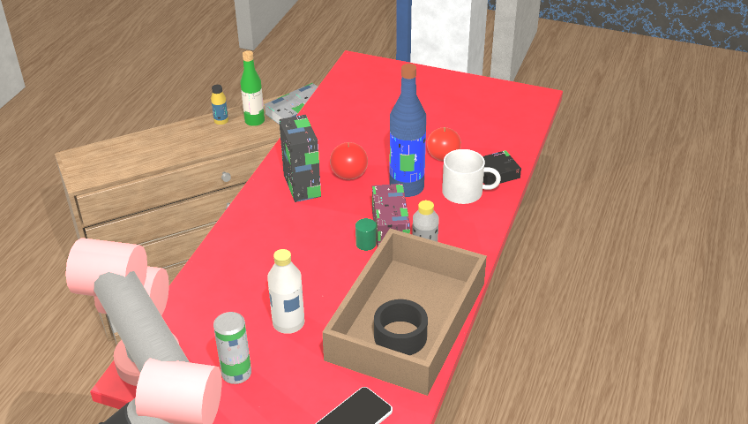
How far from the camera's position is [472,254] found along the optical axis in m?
1.850

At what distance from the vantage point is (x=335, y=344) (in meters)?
1.708

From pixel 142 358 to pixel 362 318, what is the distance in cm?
53.5

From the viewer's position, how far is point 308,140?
6.574 feet

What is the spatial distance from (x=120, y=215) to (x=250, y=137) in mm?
436

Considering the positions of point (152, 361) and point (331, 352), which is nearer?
point (152, 361)

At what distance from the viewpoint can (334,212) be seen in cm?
206.5

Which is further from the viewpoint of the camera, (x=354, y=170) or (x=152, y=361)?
(x=354, y=170)

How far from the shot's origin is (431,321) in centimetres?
181.7

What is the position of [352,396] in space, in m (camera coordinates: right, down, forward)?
(-0.037, 0.317, 1.678)

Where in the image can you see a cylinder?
[365,234]

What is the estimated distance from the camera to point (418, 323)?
179.3 centimetres

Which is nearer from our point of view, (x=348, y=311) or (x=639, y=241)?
(x=348, y=311)

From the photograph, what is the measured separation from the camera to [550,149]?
3.804 metres

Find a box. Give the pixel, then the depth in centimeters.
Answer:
(389, 209), 195.4 centimeters

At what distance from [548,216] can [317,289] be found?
177.2cm

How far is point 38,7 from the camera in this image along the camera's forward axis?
185.65 inches

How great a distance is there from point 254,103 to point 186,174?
28.9 cm

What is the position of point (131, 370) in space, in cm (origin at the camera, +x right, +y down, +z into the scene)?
(-42.0, 27.5, 169.1)
